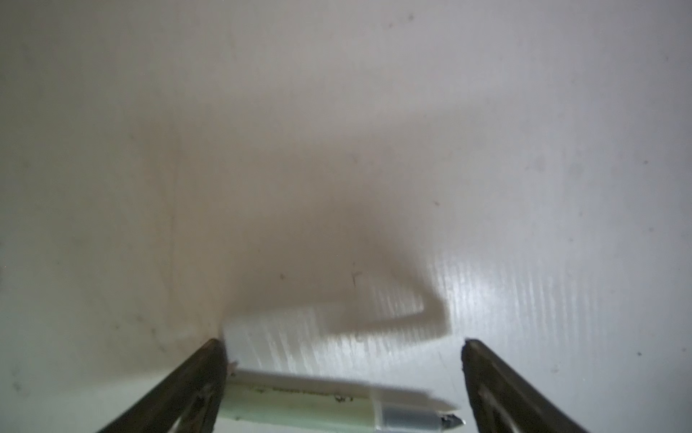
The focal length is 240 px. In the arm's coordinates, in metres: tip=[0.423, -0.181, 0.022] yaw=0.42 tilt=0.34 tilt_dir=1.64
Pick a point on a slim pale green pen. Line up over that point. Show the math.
Slim pale green pen: at (328, 412)
Where the gripper would land: (343, 341)
Gap right in the picture: about -0.007 m
Gap up in the picture: about -0.030 m
Picture right, in the arm's axes = (cos(yaw), sin(yaw)) = (cos(0.42), sin(0.42)) = (0.913, 0.408)
Picture up, in the arm's axes = (-sin(yaw), cos(yaw)) = (-0.408, 0.913)
Move = gap right * picture right + gap up * picture up = -0.007 * (0.913, 0.408) + (-0.030) * (-0.408, 0.913) = (0.006, -0.030) m
Goal = tip + move = (0.423, -0.181) + (0.006, -0.030) = (0.429, -0.211) m
Length of the move = sqrt(0.006^2 + (-0.030)^2) = 0.031 m
Lined up to begin with (within 0.02 m)? 0.031 >= 0.02, so no
